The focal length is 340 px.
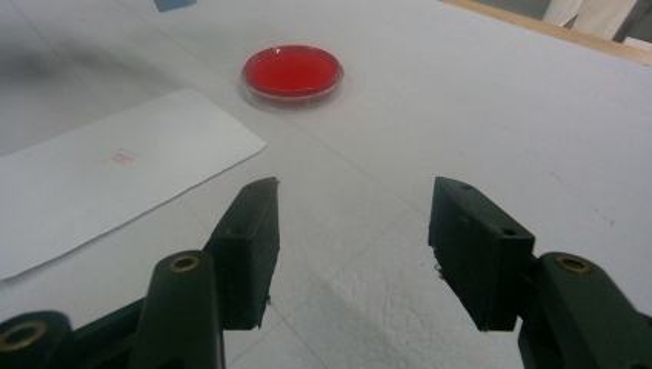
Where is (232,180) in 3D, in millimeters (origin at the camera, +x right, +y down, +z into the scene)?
(-54, -2, 197)

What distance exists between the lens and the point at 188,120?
23.6 cm

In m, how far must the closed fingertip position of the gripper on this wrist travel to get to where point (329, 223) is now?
0.067

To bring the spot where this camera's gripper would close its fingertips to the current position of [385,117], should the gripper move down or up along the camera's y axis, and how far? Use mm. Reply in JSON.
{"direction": "up", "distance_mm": 55}

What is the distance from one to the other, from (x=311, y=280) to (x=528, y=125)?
19.6 cm

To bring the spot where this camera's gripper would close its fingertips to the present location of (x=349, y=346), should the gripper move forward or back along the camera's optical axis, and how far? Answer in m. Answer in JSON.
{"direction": "forward", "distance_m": 0.023}

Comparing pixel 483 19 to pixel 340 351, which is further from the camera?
pixel 483 19

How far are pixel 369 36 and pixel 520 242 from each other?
0.315 metres

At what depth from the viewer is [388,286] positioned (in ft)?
0.502

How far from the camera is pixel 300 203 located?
0.187 meters

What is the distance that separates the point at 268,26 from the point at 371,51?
0.116m

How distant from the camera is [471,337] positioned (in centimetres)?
13.8

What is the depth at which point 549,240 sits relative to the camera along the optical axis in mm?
172

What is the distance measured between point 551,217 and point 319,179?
13.1 centimetres

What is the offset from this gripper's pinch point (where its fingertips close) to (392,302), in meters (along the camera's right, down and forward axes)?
(0.021, 0.046, 0.036)

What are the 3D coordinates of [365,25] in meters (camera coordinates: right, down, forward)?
(0.043, -0.171, 0.358)

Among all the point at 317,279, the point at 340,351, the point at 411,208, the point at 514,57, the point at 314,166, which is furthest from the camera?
the point at 514,57

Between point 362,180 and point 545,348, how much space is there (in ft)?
0.468

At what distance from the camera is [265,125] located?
0.235 meters

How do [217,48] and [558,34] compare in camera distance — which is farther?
[558,34]

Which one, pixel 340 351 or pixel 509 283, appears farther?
pixel 340 351

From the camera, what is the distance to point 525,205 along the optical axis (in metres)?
0.188

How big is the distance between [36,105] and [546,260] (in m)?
0.325

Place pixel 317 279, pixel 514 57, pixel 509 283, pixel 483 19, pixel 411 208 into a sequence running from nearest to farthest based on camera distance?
1. pixel 509 283
2. pixel 317 279
3. pixel 411 208
4. pixel 514 57
5. pixel 483 19

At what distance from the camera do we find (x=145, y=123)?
23.3 centimetres

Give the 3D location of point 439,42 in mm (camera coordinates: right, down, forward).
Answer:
(113, -141, 331)

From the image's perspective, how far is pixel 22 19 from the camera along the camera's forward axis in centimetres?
34.9
